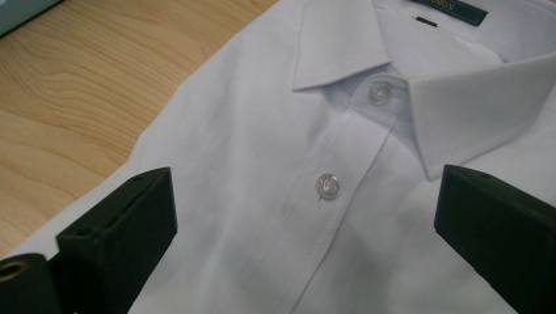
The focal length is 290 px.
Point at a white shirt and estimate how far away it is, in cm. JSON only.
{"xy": [362, 94], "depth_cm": 14.7}
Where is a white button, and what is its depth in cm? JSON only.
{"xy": [327, 182], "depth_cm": 12.5}
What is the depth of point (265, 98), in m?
0.15
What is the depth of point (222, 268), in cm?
11.8
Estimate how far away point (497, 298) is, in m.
0.12
